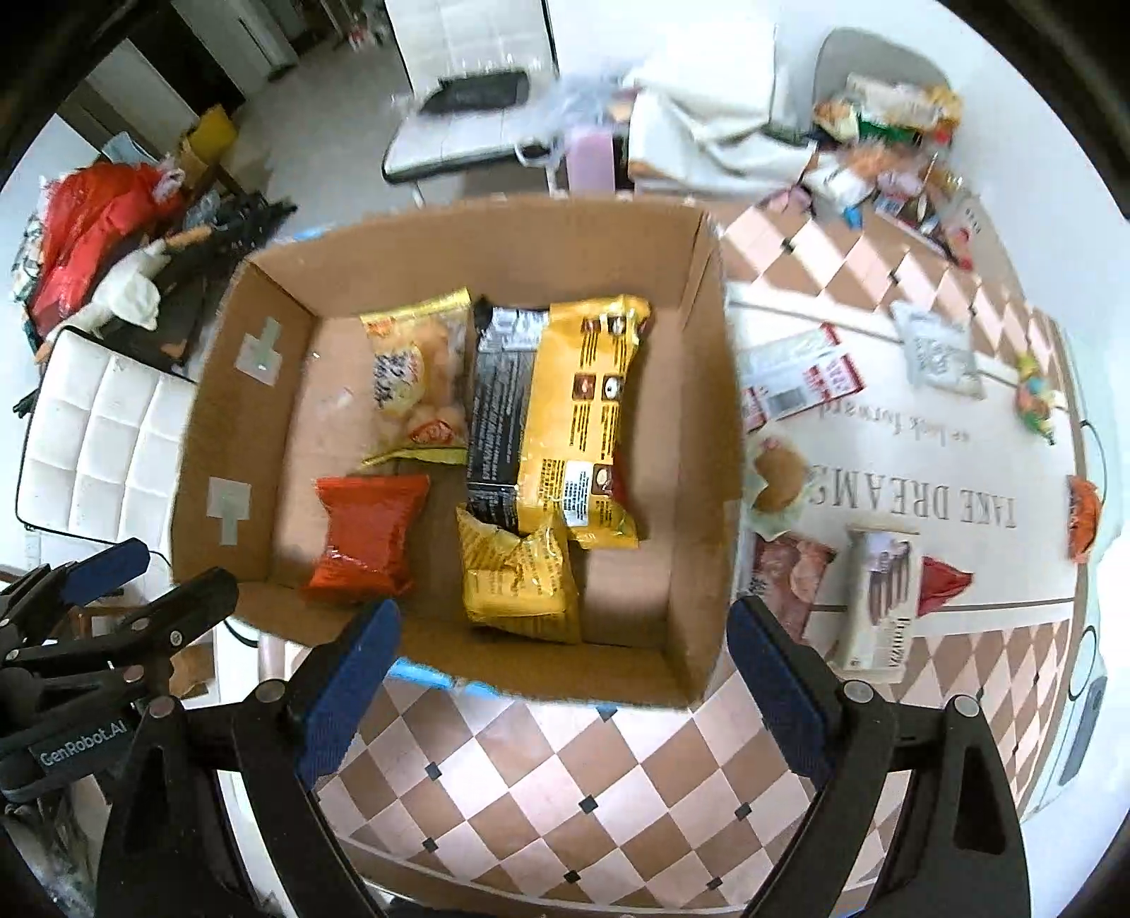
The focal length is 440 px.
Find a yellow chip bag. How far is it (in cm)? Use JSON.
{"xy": [520, 587], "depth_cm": 23.4}
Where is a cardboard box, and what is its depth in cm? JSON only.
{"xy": [272, 425], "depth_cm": 30.2}
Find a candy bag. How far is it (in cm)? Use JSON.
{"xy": [417, 342], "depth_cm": 27.3}
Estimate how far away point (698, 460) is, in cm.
23.2
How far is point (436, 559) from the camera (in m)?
0.28
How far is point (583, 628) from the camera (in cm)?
26.5
